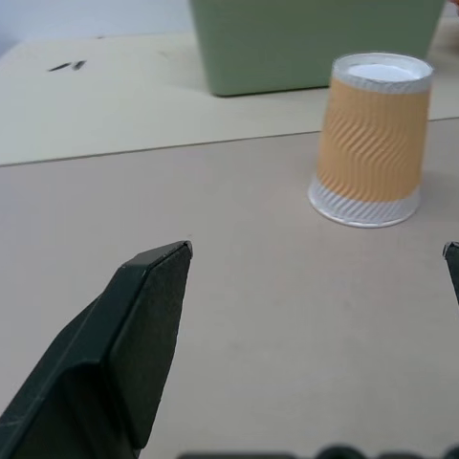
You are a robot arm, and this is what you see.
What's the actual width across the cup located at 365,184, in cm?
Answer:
Somewhere near 6 centimeters.
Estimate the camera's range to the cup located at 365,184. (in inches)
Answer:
Approximately 9 inches.
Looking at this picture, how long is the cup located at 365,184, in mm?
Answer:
Somewhere around 99 millimeters.
